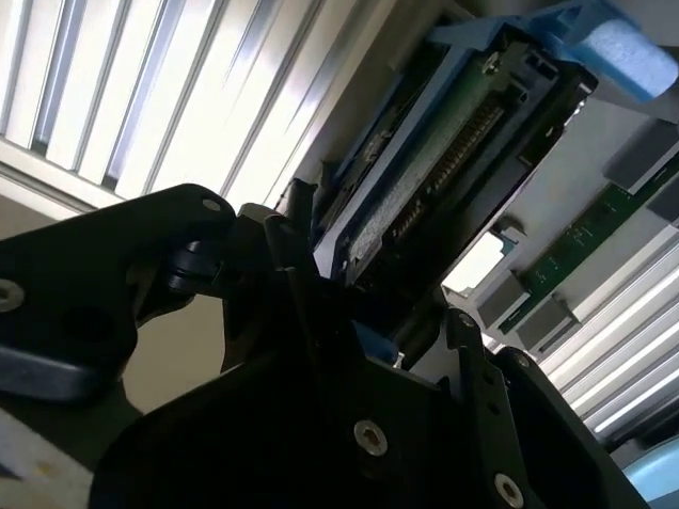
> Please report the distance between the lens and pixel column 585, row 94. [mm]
That's 75 mm.
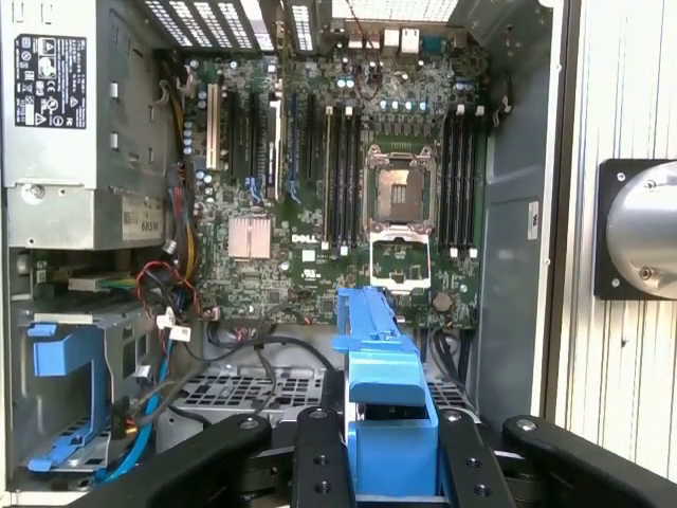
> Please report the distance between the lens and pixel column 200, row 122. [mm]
That's 440 mm.
